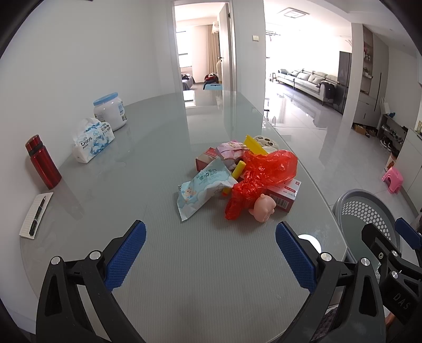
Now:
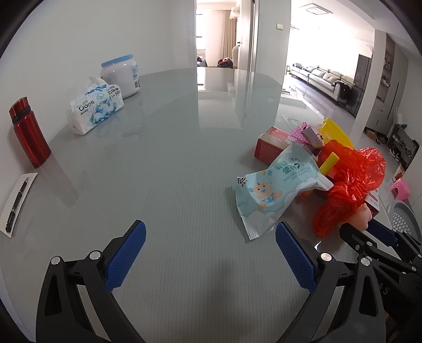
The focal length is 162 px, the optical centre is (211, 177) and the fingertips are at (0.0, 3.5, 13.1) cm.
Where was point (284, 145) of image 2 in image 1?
[211, 160]
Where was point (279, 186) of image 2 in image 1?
[196, 188]
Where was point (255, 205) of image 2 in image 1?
[184, 200]
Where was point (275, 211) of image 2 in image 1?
[193, 203]
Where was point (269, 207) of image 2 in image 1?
[189, 200]
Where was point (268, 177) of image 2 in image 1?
[193, 183]
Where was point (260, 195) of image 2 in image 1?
[187, 194]
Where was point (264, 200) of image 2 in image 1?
[188, 197]
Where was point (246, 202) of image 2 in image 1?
[181, 199]
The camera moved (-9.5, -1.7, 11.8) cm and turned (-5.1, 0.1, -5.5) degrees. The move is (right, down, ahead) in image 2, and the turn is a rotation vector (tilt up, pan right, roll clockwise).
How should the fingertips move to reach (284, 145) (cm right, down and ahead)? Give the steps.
Match in image 1: (211, 160)
Lens distortion: too large to triangulate
Depth ≈ 21.1 cm
Right of the camera ≈ 10.5 cm
Down from the camera ≈ -4.5 cm
From the fingertips = (right, down, depth) − fingertips = (10.5, -4.5, 21.1) − (0.0, 3.5, 13.1) = (10.5, -8.0, 8.0) cm
Between the fingers? no
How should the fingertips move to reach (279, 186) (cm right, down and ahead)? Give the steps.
Match in image 1: (196, 188)
Lens distortion: small
Corrected for the turn = (196, 188) rotated by (5.1, -0.1, 5.5) degrees = (195, 172)
Disparity in x = 195 − 279 = -84 px
Pixels from centre = 195 − 211 = -16 px
Depth = (focal length × move right − pixels from centre × move ahead) / disparity = (162 × (-9.5) − (-16) × 11.8) / (-84) = (-1539 − (-188.8)) / (-84) = -1350.2 / (-84) = 16.1 cm
Right of the camera ≈ 7.3 cm
Down from the camera ≈ 1.0 cm
From the fingertips = (right, down, depth) − fingertips = (7.3, 1.0, 16.1) − (0.0, 3.5, 13.1) = (7.3, -2.5, 3.0) cm
Between the fingers? no
